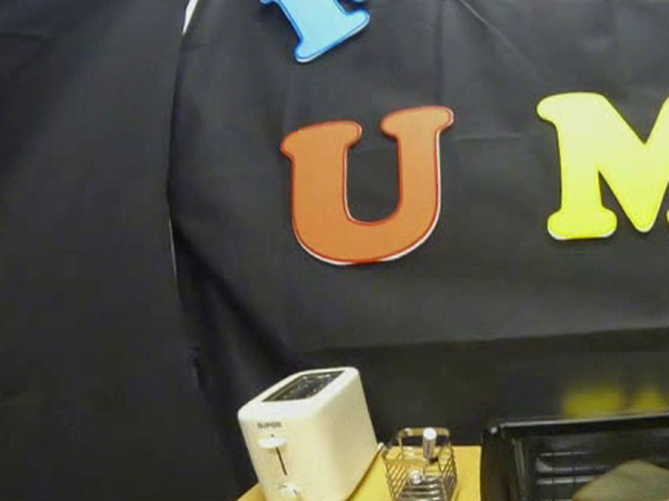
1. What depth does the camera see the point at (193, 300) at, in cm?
~98.5cm
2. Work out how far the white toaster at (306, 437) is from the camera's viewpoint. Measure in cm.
~57.2cm
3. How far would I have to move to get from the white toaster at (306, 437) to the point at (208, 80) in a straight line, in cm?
~84.4cm
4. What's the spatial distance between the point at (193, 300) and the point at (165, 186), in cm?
~26.4cm
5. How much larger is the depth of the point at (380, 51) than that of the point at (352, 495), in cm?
~29.5cm
